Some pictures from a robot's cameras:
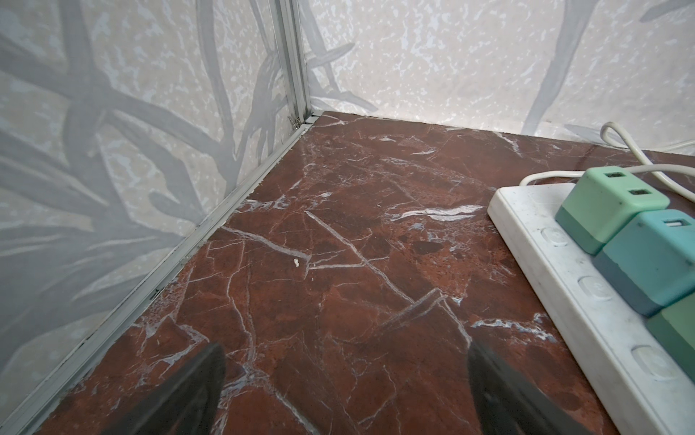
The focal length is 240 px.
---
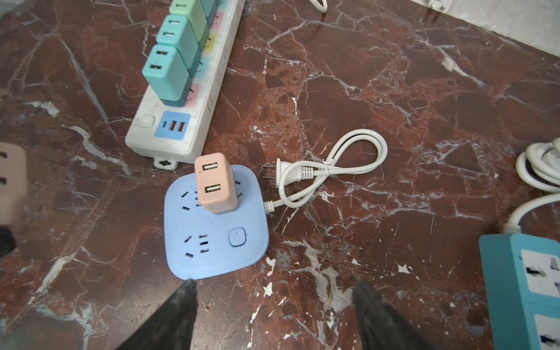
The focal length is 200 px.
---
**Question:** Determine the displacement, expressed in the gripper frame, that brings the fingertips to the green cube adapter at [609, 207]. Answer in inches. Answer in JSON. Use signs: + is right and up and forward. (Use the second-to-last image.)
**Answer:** {"right_in": 6.9, "up_in": 0.8, "forward_in": 3.3}

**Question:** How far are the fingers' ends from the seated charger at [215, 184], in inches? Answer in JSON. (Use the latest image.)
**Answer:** {"estimate_in": 3.6}

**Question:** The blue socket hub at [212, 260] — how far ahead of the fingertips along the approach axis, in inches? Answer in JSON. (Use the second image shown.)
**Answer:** {"estimate_in": 2.7}

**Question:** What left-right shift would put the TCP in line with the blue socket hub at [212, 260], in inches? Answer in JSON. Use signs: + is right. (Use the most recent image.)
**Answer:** {"right_in": -2.1}

